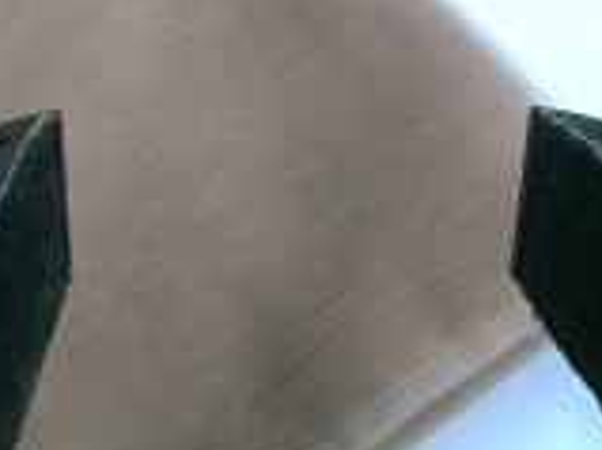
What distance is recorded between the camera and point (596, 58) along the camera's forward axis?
0.236 metres

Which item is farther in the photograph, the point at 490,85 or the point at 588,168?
the point at 490,85

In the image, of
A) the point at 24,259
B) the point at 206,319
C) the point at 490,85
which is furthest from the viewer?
the point at 490,85

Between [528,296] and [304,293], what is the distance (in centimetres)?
9.0

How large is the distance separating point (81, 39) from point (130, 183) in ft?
0.163

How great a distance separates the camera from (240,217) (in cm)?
20.5

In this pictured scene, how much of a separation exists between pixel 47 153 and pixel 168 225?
101 mm

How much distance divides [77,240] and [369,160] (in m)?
0.076

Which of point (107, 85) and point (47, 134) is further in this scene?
point (107, 85)

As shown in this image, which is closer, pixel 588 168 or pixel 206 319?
pixel 588 168

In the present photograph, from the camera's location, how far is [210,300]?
0.196 metres

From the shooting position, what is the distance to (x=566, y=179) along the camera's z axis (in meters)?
0.098

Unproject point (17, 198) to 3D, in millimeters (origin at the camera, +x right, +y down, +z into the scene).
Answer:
(-31, -3, 86)

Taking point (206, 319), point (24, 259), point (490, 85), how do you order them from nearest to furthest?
point (24, 259) < point (206, 319) < point (490, 85)

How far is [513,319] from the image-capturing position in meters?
0.199

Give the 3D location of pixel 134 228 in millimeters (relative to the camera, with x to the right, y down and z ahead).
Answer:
(-42, 1, 202)

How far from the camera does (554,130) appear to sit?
10.0 centimetres

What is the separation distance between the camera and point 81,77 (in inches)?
8.65

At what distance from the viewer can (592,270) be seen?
0.094 m

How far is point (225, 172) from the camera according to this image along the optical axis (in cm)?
21.0

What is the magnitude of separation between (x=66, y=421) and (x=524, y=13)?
0.167m

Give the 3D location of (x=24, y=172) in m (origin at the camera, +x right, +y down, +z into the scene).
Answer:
(-0.031, -0.006, 0.088)
